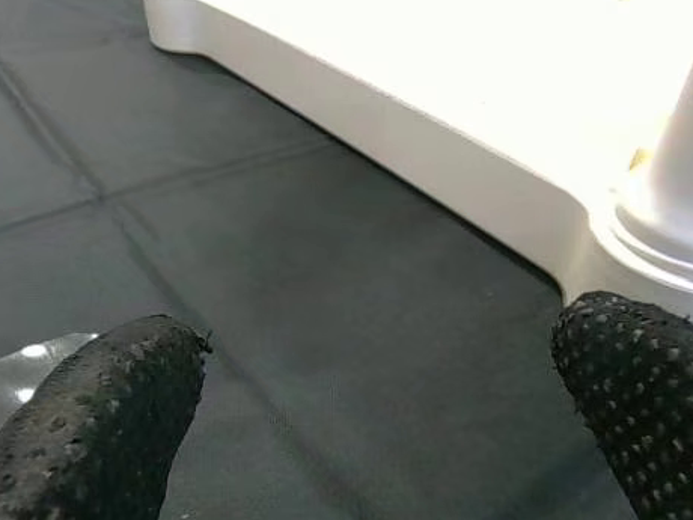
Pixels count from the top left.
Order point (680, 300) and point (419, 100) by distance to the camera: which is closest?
Point (680, 300).

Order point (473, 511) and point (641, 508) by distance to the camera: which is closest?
Point (641, 508).

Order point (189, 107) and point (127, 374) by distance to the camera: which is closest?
Point (127, 374).

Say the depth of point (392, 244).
23.1 centimetres.

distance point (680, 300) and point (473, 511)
8.4 centimetres.

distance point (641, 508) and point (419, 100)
19.7 centimetres.

